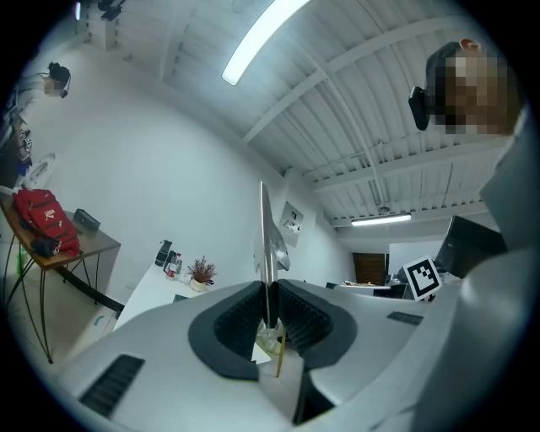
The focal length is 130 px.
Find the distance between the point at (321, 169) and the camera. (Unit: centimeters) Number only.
239.4
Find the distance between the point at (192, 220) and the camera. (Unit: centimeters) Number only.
147.3
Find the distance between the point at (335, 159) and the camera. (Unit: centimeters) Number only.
209.9
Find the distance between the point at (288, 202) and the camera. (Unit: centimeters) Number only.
227.9
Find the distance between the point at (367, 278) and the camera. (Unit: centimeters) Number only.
493.2
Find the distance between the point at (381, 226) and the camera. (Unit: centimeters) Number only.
336.9
